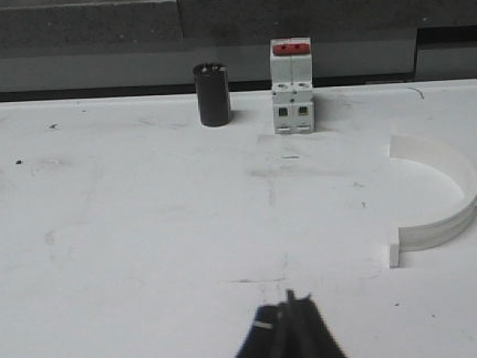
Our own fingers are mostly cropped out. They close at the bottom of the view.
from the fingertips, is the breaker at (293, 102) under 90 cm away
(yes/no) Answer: yes
